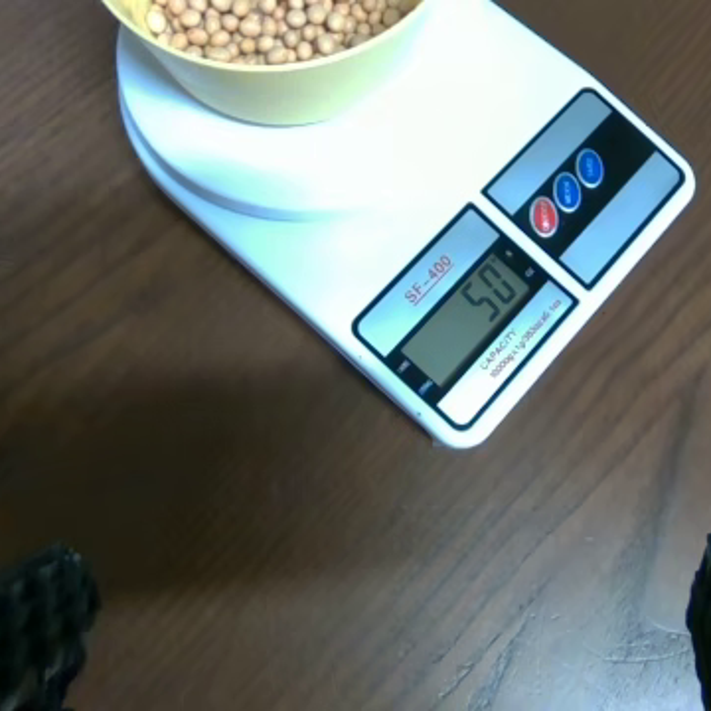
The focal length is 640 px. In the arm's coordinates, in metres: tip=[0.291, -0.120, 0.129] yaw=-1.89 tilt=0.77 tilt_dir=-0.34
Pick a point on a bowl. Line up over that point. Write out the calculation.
Bowl: pixel (289, 95)
Going straight down, the gripper lands at: (385, 571)
Offset right in the image ≈ -0.034 m
Offset up in the image ≈ 0.149 m
Image right, in the arm's axes = (cos(yaw), sin(yaw)) = (cos(-1.89), sin(-1.89)) = (-0.314, -0.949)
Image up, in the arm's axes = (-sin(yaw), cos(yaw)) = (0.949, -0.314)
Move = offset right × image right + offset up × image up = -0.034 × (-0.314, -0.949) + 0.149 × (0.949, -0.314) = (0.152, -0.015) m
Target = tip + move = (0.291, -0.120) + (0.152, -0.015) = (0.443, -0.135) m
Length of the move = √(0.152² + (-0.015)²) = 0.153 m
Already lined up (within 0.02 m)? 0.153 ≥ 0.02, so no
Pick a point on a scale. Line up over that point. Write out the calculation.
Scale: pixel (443, 218)
Going straight down, the gripper lands at: (385, 571)
Offset right in the image ≈ 0.019 m
Offset up in the image ≈ 0.125 m
Image right, in the arm's axes = (cos(yaw), sin(yaw)) = (cos(-1.89), sin(-1.89)) = (-0.314, -0.949)
Image up, in the arm's axes = (-sin(yaw), cos(yaw)) = (0.949, -0.314)
Move = offset right × image right + offset up × image up = 0.019 × (-0.314, -0.949) + 0.125 × (0.949, -0.314) = (0.113, -0.057) m
Target = tip + move = (0.291, -0.120) + (0.113, -0.057) = (0.404, -0.177) m
Length of the move = √(0.113² + (-0.057)²) = 0.127 m
Already lined up (within 0.02 m)? 0.127 ≥ 0.02, so no
